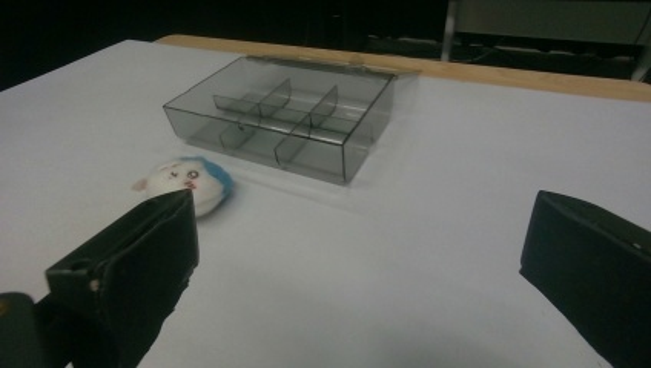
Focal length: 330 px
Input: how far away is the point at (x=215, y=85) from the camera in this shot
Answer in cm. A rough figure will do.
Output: About 36 cm
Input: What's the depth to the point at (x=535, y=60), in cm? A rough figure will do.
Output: About 175 cm
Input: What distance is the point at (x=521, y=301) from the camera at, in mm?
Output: About 189 mm
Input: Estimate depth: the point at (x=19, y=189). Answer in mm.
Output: About 302 mm
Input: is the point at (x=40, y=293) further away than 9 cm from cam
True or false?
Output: True
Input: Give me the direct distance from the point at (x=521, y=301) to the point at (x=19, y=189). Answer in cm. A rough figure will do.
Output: About 41 cm
